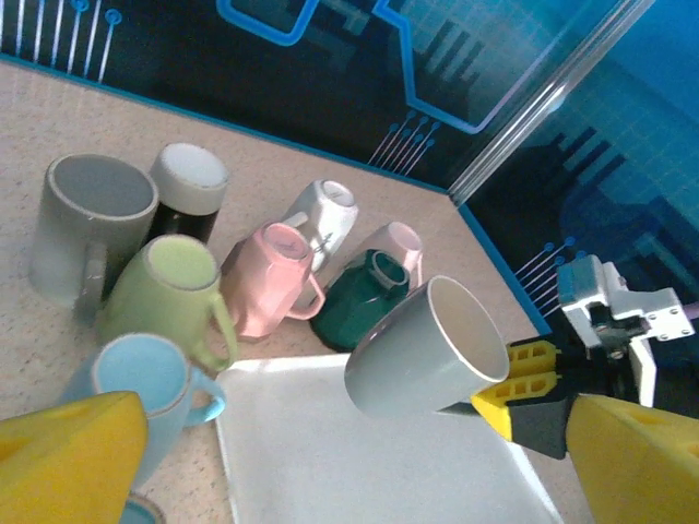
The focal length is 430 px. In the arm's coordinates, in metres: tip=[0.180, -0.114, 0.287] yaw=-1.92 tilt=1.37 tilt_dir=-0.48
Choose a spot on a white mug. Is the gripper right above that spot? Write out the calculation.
White mug: pixel (323, 212)
Spot straight below the gripper: below the picture
Error right in the picture ~ 0.069 m
Error up in the picture ~ 0.356 m
Picture right, in the arm's axes = (cos(yaw), sin(yaw)) = (cos(-1.92), sin(-1.92)) = (-0.342, -0.940)
Picture up, in the arm's axes = (-sin(yaw), cos(yaw)) = (0.940, -0.342)
Move = error right * picture right + error up * picture up = 0.069 * (-0.342, -0.940) + 0.356 * (0.940, -0.342) = (0.311, -0.187) m
Target = tip + move = (0.180, -0.114) + (0.311, -0.187) = (0.491, -0.301) m
Distance to move = sqrt(0.311**2 + (-0.187)**2) = 0.363 m
Lined up (within 0.02 m)? 0.363 >= 0.02, so no
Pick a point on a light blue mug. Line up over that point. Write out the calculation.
Light blue mug: pixel (142, 362)
Spot straight below the gripper: below the picture
Error right in the picture ~ -0.040 m
Error up in the picture ~ 0.105 m
Picture right, in the arm's axes = (cos(yaw), sin(yaw)) = (cos(-1.92), sin(-1.92)) = (-0.342, -0.940)
Picture up, in the arm's axes = (-sin(yaw), cos(yaw)) = (0.940, -0.342)
Move = error right * picture right + error up * picture up = -0.040 * (-0.342, -0.940) + 0.105 * (0.940, -0.342) = (0.112, 0.002) m
Target = tip + move = (0.180, -0.114) + (0.112, 0.002) = (0.292, -0.112) m
Distance to move = sqrt(0.112**2 + 0.002**2) = 0.112 m
Lined up before moving (within 0.02 m)? 0.112 >= 0.02, so no
